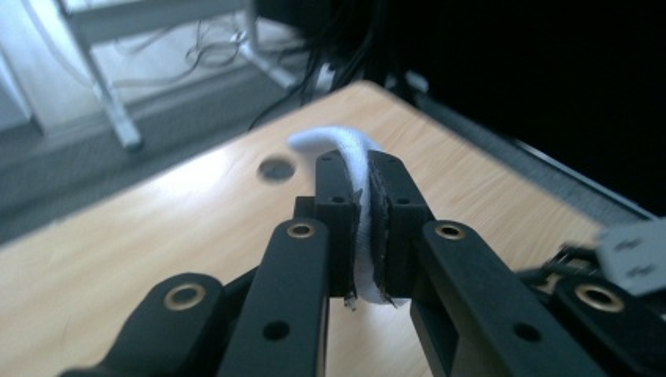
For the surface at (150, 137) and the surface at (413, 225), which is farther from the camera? surface at (150, 137)
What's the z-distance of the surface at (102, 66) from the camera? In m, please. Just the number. 1.84
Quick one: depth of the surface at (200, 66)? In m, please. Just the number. 1.90
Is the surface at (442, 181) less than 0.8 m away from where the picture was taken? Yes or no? yes
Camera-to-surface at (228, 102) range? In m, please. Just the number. 1.70
